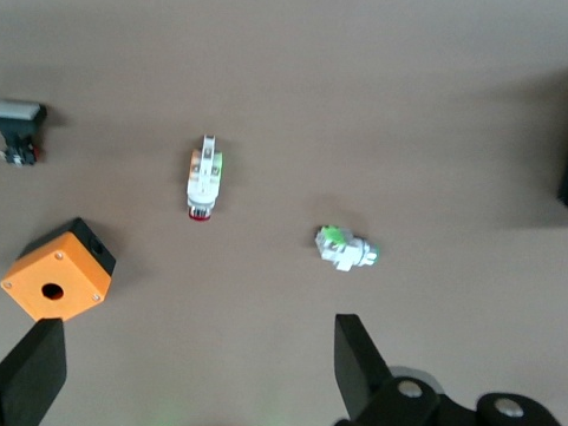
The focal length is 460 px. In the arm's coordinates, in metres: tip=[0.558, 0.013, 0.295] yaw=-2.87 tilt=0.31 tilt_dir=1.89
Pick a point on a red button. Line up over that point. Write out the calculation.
Red button: pixel (202, 177)
Going straight down, the gripper lands at: (215, 97)
Offset right in the image ≈ -0.014 m
Offset up in the image ≈ -0.068 m
Image right, in the arm's axes = (cos(yaw), sin(yaw)) = (cos(-2.87), sin(-2.87)) = (-0.963, -0.268)
Image up, in the arm's axes = (-sin(yaw), cos(yaw)) = (0.268, -0.963)
Move = offset right * image right + offset up * image up = -0.014 * (-0.963, -0.268) + (-0.068) * (0.268, -0.963) = (-0.005, 0.069) m
Target = tip + move = (0.558, 0.013) + (-0.005, 0.069) = (0.553, 0.082) m
Distance to move = sqrt((-0.005)^2 + 0.069^2) = 0.069 m
Already lined up (within 0.02 m)? 0.069 >= 0.02, so no
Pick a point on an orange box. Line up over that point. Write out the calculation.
Orange box: pixel (57, 273)
Going straight down, the gripper lands at: (215, 97)
Offset right in the image ≈ -0.155 m
Offset up in the image ≈ -0.152 m
Image right, in the arm's axes = (cos(yaw), sin(yaw)) = (cos(-2.87), sin(-2.87)) = (-0.963, -0.268)
Image up, in the arm's axes = (-sin(yaw), cos(yaw)) = (0.268, -0.963)
Move = offset right * image right + offset up * image up = -0.155 * (-0.963, -0.268) + (-0.152) * (0.268, -0.963) = (0.109, 0.188) m
Target = tip + move = (0.558, 0.013) + (0.109, 0.188) = (0.667, 0.201) m
Distance to move = sqrt(0.109^2 + 0.188^2) = 0.217 m
Already lined up (within 0.02 m)? 0.217 >= 0.02, so no
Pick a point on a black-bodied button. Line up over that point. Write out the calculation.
Black-bodied button: pixel (13, 118)
Going straight down, the gripper lands at: (215, 97)
Offset right in the image ≈ -0.182 m
Offset up in the image ≈ -0.005 m
Image right, in the arm's axes = (cos(yaw), sin(yaw)) = (cos(-2.87), sin(-2.87)) = (-0.963, -0.268)
Image up, in the arm's axes = (-sin(yaw), cos(yaw)) = (0.268, -0.963)
Move = offset right * image right + offset up * image up = -0.182 * (-0.963, -0.268) + (-0.005) * (0.268, -0.963) = (0.174, 0.054) m
Target = tip + move = (0.558, 0.013) + (0.174, 0.054) = (0.732, 0.067) m
Distance to move = sqrt(0.174^2 + 0.054^2) = 0.182 m
Already lined up (within 0.02 m)? 0.182 >= 0.02, so no
